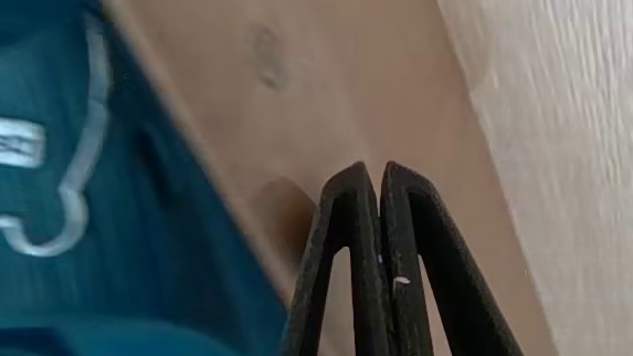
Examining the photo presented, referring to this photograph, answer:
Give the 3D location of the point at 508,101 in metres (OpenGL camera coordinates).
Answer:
(0.060, 0.024, -0.225)

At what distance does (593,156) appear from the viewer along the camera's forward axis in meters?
0.228

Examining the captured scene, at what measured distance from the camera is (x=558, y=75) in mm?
216

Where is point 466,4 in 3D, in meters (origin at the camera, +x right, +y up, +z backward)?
(0.044, 0.051, -0.212)

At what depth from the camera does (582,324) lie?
0.891 ft

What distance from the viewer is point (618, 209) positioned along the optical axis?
237 mm

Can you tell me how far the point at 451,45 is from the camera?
0.723ft

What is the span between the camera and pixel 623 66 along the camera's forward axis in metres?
0.208

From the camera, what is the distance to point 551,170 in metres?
0.236

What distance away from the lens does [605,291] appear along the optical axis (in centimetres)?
25.8

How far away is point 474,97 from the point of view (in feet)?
0.749
